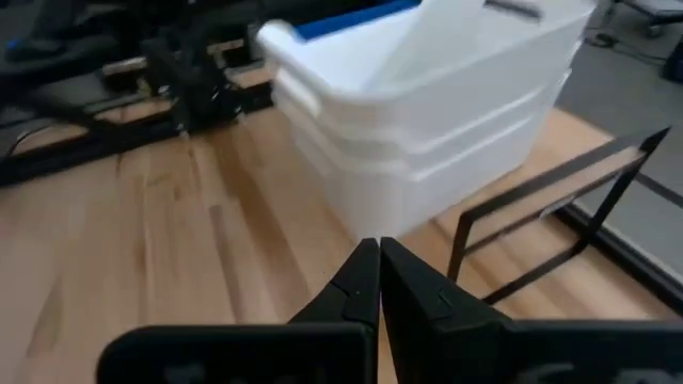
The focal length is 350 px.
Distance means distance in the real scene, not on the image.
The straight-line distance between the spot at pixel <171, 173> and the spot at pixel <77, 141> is twenty-three centimetres.
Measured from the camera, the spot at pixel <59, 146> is sixty-three centimetres away.
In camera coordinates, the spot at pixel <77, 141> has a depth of sixty-four centimetres.
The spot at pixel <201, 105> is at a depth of sixty-four centimetres.
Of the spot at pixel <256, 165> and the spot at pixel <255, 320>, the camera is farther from the spot at pixel <256, 165>.
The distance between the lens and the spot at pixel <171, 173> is fifty-seven centimetres.
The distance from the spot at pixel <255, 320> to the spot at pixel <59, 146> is fifty-five centimetres.
